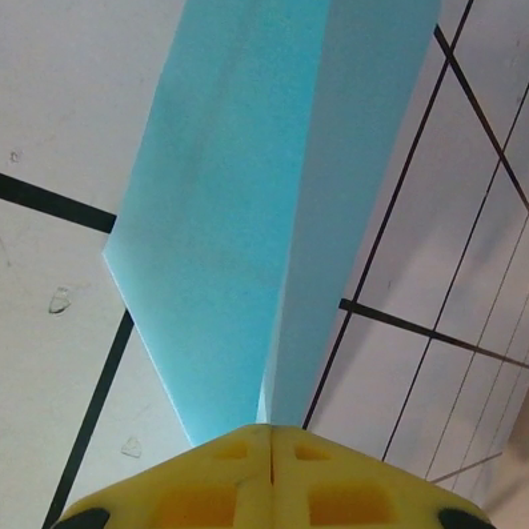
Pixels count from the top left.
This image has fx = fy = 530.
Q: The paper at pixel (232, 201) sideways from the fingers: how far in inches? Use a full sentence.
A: The side-to-side move that centers the gripper on the paper at pixel (232, 201) is 0.3 in left.
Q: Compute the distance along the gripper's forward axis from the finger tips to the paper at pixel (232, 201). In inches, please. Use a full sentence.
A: Projected onto the approach axis, the distance from the fingertips to the paper at pixel (232, 201) comes to 2.0 in.
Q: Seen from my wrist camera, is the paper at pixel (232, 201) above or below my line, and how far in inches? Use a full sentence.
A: The vertical component of the paper at pixel (232, 201)'s offset from the gripper axis, in the wrist image, is 1.1 in up.
